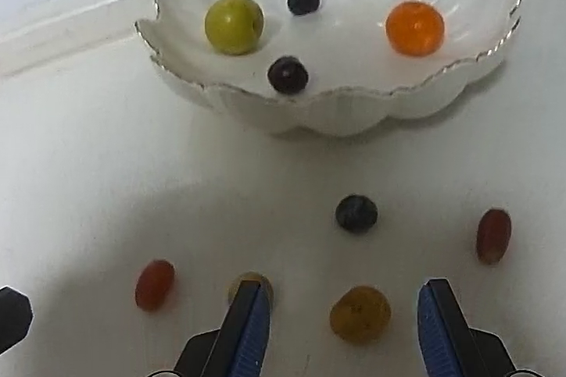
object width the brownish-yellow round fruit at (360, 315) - 1 inch.
